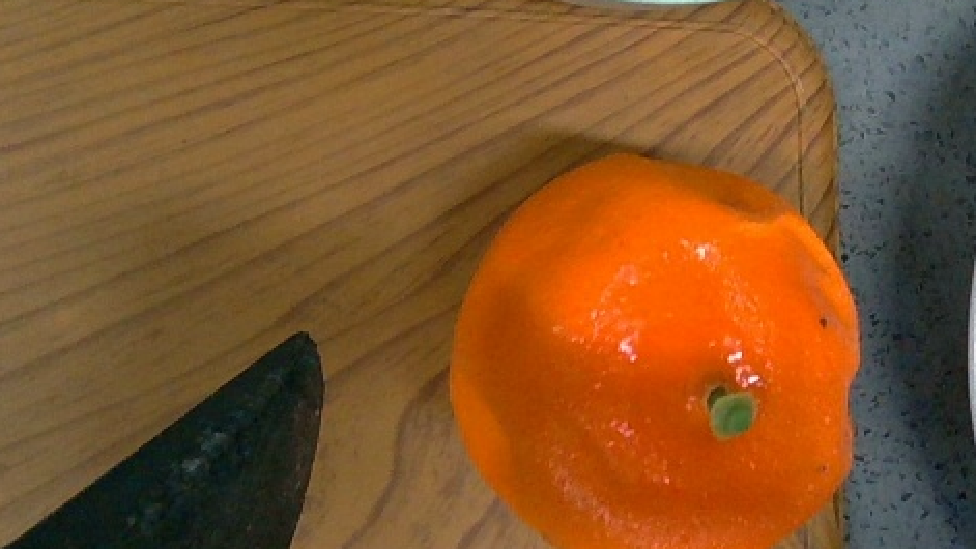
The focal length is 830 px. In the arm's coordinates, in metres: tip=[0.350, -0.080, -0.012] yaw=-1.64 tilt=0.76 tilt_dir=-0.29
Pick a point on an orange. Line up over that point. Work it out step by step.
Orange: at (651, 361)
Spot straight below the gripper: (620, 370)
Offset right in the picture ≈ 0.005 m
Offset up in the picture ≈ 0.001 m
Picture right, in the arm's axes = (cos(yaw), sin(yaw)) = (cos(-1.64), sin(-1.64)) = (-0.069, -0.998)
Picture up, in the arm's axes = (-sin(yaw), cos(yaw)) = (0.998, -0.069)
Move = offset right × picture right + offset up × picture up = 0.005 × (-0.069, -0.998) + 0.001 × (0.998, -0.069) = (0.001, -0.005) m
New position = tip + move = (0.350, -0.080) + (0.001, -0.005) = (0.351, -0.085) m
Length of the move = √(0.001² + (-0.005)²) = 0.005 m
Lined up already (within 0.02 m)? 0.005 < 0.02, so yes
